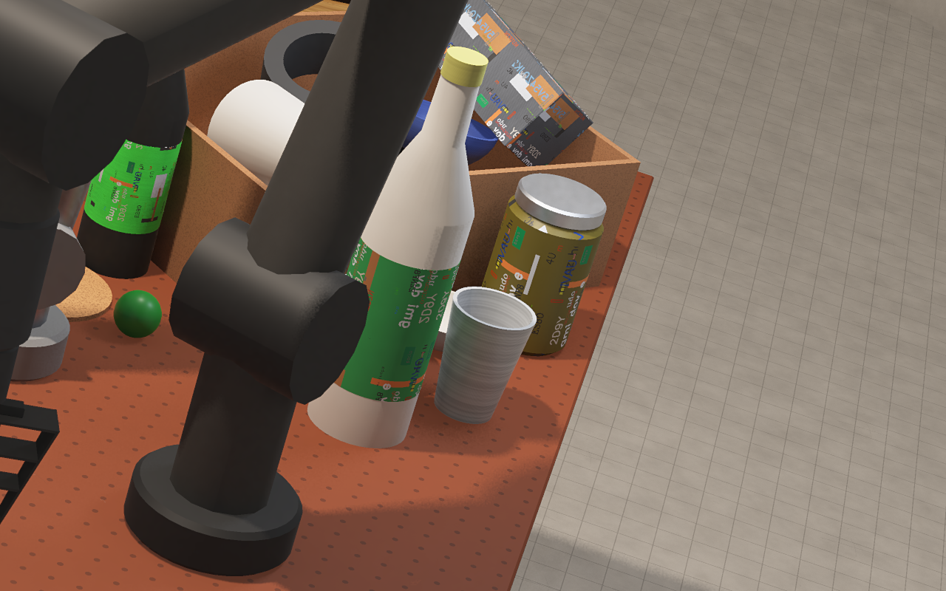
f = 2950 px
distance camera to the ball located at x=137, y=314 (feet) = 7.2
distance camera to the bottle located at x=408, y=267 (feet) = 6.9
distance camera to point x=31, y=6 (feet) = 5.0
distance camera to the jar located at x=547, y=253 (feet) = 7.6
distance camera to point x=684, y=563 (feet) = 11.4
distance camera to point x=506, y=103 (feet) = 8.1
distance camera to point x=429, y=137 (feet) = 6.8
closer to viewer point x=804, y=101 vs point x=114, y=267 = point x=114, y=267
